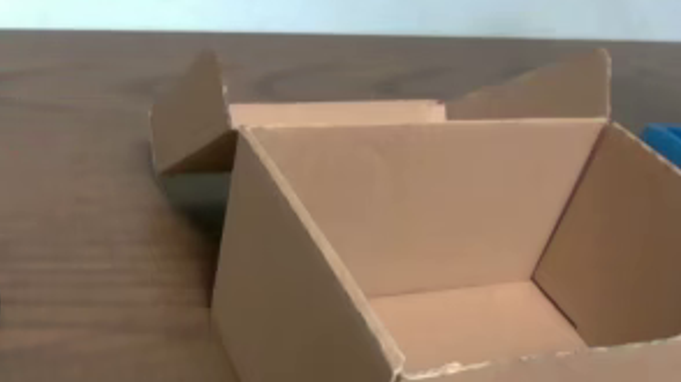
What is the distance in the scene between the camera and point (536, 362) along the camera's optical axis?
0.722 feet

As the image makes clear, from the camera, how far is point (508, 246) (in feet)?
1.332

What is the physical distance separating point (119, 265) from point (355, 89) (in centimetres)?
29.6

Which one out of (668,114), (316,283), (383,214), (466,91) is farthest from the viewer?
(668,114)

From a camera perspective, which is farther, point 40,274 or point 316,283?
point 40,274

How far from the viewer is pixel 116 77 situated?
0.536 m

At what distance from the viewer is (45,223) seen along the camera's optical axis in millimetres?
379

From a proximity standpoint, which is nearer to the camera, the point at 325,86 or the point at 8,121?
the point at 8,121

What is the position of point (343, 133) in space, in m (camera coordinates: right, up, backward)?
(0.000, 0.023, -0.322)

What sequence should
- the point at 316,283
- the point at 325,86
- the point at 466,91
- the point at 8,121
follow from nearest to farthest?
the point at 316,283
the point at 8,121
the point at 325,86
the point at 466,91

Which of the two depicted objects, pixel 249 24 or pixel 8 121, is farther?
pixel 249 24

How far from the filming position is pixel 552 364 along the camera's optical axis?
0.224 meters

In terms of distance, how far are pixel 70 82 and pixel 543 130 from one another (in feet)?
1.055

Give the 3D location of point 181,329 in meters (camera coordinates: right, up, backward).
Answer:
(-0.073, -0.064, -0.336)

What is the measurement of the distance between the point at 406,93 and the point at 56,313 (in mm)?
369

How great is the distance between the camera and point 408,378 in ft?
0.663

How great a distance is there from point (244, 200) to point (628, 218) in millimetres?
189

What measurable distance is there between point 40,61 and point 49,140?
11.5 centimetres

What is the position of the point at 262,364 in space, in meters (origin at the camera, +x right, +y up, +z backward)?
(-0.031, -0.069, -0.292)

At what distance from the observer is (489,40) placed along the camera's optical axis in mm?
769

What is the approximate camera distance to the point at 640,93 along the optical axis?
73.3 cm

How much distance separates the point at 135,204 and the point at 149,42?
22.9 cm

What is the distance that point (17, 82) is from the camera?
501mm
